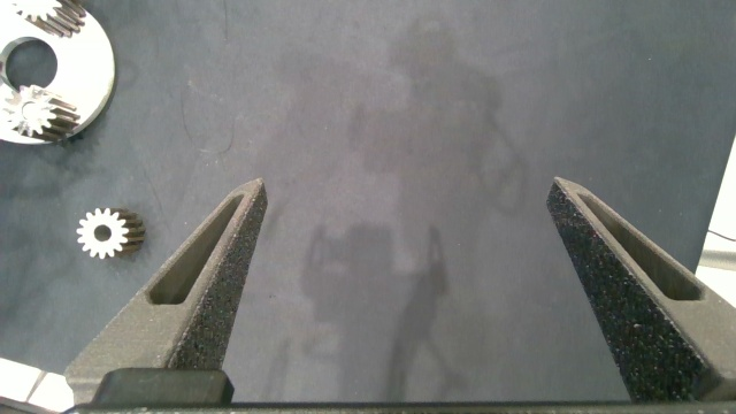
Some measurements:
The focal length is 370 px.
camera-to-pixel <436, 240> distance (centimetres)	34.3
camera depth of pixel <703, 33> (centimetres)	35.7
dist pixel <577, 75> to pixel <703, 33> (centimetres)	13.0
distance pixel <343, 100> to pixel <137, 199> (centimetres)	20.7
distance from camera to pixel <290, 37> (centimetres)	34.3
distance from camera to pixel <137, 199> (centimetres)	33.5
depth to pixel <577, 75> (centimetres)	35.1
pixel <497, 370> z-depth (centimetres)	34.2
